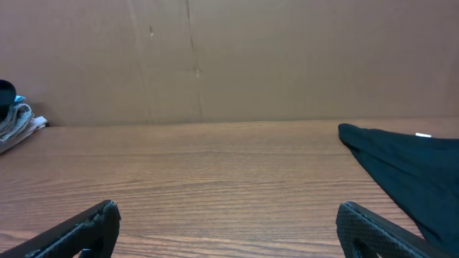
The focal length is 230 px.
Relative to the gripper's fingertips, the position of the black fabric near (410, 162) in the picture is higher.
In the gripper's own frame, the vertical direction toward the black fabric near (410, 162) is down.
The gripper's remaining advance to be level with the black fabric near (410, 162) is 27.5 cm.
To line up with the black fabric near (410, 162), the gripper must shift right.
